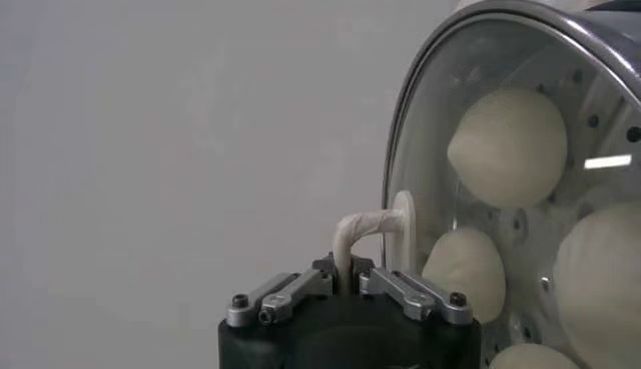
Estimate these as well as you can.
Quick one: depth of the spot at column 364, row 39?
Answer: 56.1 centimetres
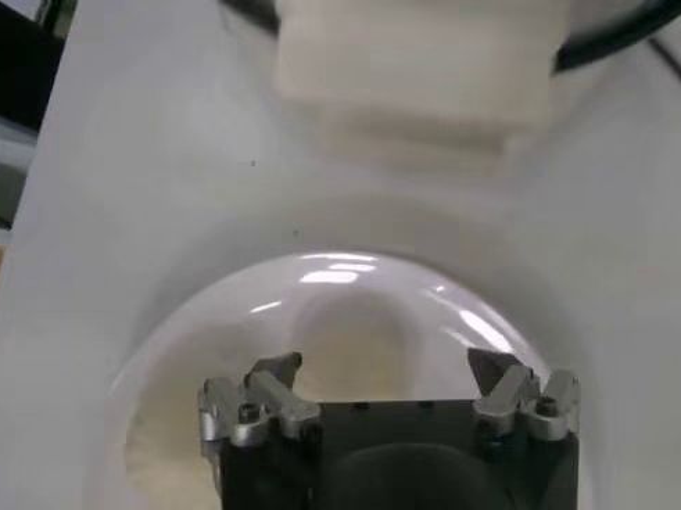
Quick one: depth of the spot at column 194, row 60?
Answer: 35.5 centimetres
